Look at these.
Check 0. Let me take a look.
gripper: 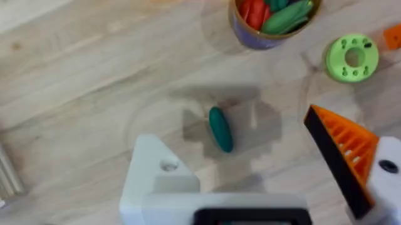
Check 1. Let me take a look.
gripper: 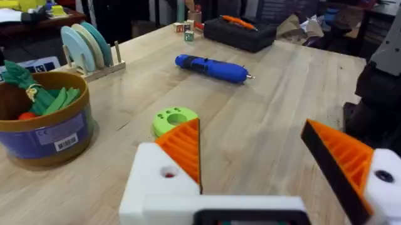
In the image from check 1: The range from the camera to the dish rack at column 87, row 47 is 20.5 inches.
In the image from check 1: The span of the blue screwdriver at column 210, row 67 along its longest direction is 8.6 inches.
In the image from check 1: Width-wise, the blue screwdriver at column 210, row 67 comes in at 1.8 inches.
